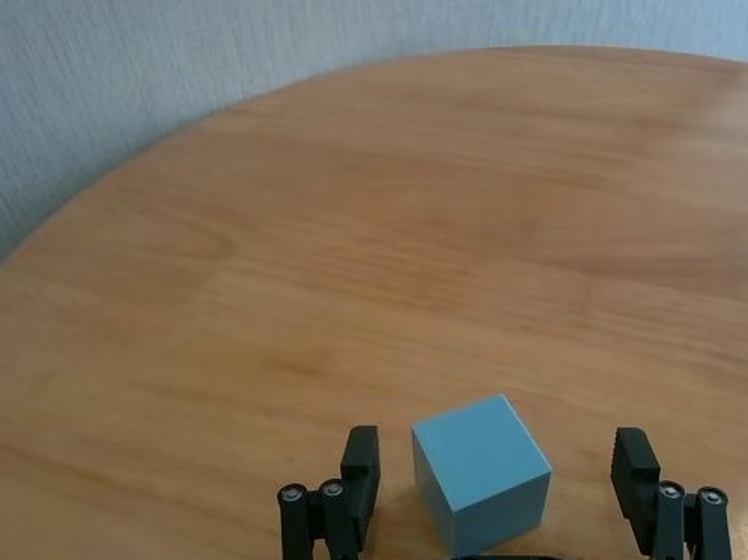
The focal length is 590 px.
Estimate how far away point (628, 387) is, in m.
0.220
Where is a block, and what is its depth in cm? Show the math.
Location: (480, 471)
Opposite edges: (454, 410), (511, 538)
Size in pixels = √((511 - 454)² + (538 - 410)²) = 140 px
Real size ≈ 4.1 cm
Depth = focal length × real size / size in pixels = 590 × 4.1 / 140 = 17.3 cm
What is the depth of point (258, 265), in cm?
27.5
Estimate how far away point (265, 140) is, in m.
0.371
